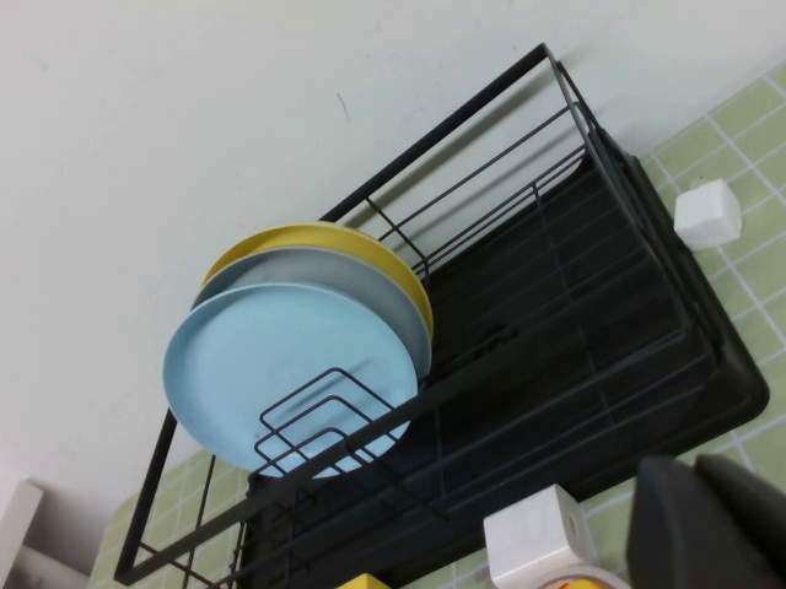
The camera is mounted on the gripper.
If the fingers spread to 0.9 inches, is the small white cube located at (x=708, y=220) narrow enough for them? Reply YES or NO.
NO
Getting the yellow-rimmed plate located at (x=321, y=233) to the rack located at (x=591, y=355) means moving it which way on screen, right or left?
right
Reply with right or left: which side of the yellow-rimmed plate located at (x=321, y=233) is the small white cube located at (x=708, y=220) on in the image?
right
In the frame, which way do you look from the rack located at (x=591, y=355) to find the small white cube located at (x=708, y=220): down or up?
up
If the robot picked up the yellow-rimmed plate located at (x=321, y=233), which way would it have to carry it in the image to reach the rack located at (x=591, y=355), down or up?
down
